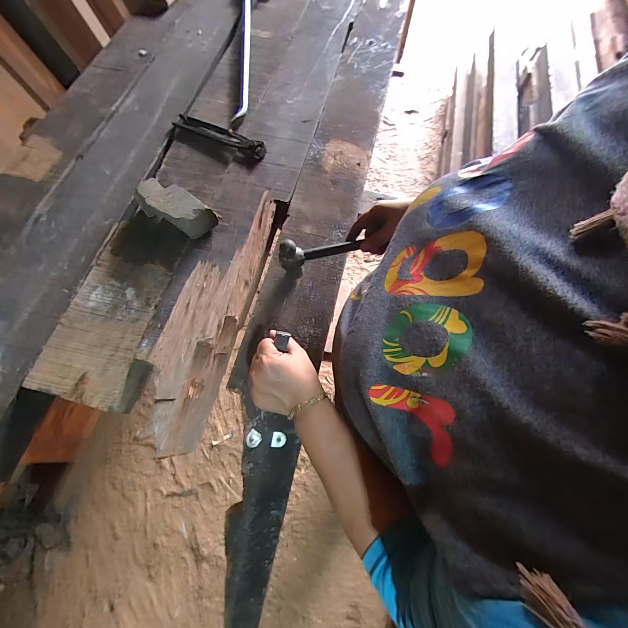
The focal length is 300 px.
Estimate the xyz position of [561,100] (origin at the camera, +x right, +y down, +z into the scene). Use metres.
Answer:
(1.176, -1.014, 1.434)

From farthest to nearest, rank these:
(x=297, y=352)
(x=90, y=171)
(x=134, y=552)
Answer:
(x=134, y=552) > (x=90, y=171) > (x=297, y=352)

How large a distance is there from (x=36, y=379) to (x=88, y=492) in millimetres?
928

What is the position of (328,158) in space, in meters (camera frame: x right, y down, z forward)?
(0.031, -0.330, 0.638)

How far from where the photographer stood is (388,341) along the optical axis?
0.224 metres

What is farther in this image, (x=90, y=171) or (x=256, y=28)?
(x=256, y=28)

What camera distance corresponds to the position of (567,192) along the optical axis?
179 mm

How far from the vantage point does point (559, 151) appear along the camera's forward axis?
19.5 centimetres

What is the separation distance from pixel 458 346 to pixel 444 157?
71.01 inches

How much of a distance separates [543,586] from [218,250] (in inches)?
21.51

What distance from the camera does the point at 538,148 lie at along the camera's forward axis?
214 mm

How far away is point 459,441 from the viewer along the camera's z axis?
6.17 inches

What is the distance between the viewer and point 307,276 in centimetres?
53.6

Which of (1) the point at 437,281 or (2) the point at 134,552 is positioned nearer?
(1) the point at 437,281

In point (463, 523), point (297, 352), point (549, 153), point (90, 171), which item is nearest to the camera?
point (463, 523)

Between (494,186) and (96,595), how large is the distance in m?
1.541

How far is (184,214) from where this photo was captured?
506 mm

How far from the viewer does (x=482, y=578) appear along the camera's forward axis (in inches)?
5.17

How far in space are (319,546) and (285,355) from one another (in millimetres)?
1006

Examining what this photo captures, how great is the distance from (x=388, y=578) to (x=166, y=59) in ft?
3.524

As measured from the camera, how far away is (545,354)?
0.466 ft

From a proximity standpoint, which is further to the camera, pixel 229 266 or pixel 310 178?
pixel 310 178

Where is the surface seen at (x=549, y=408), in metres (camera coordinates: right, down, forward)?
(0.103, 0.041, 0.132)
